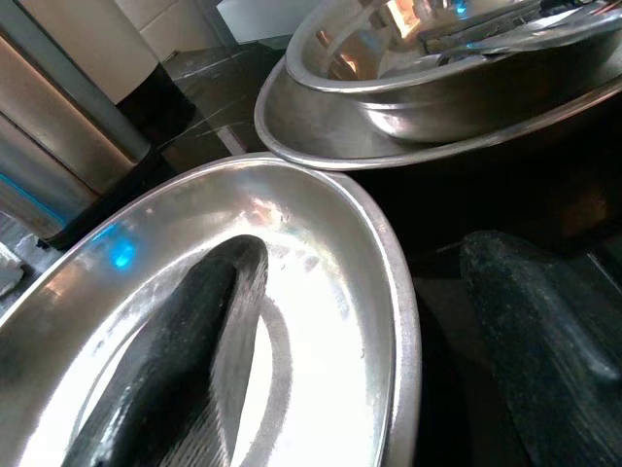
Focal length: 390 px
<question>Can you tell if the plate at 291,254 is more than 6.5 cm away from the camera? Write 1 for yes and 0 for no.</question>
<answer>1</answer>
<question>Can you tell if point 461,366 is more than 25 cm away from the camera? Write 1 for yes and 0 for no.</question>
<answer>0</answer>
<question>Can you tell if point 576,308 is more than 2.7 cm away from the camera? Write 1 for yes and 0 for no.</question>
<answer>1</answer>
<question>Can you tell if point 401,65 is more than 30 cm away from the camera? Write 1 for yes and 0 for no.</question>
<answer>0</answer>
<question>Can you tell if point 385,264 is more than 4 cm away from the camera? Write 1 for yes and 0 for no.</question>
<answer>1</answer>
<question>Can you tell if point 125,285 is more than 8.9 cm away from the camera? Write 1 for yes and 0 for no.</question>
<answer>1</answer>
